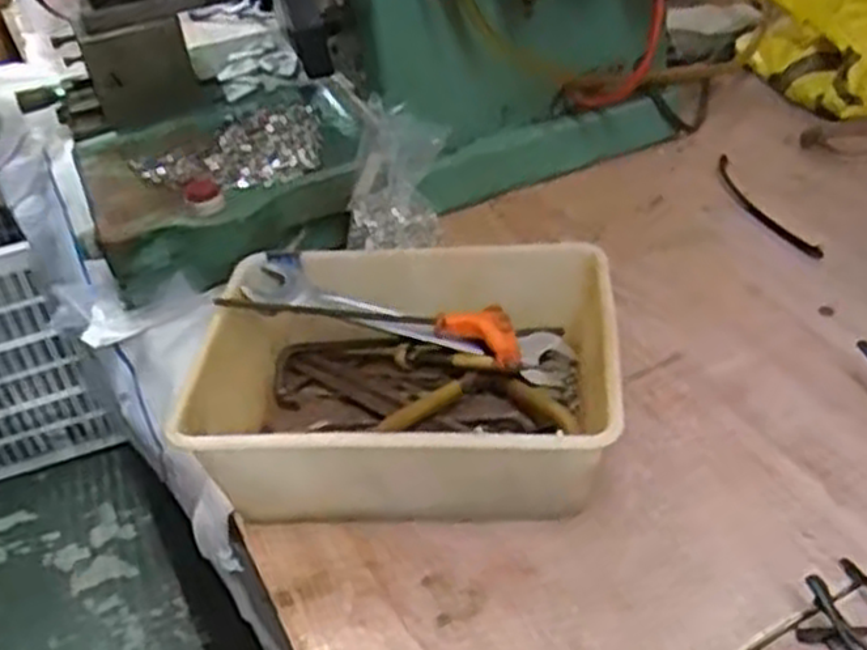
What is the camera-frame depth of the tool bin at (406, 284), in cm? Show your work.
Edge pixels: (168, 427), (625, 410)
True size across the view ≈ 23.5 cm
Apparent size = √((625 − 168)² + (427 − 410)²) = 457 px
Focal length ≈ 980 px
Depth = focal length × true size ÷ apparent size = 980 × 23.5 ÷ 457 = 50.4 cm
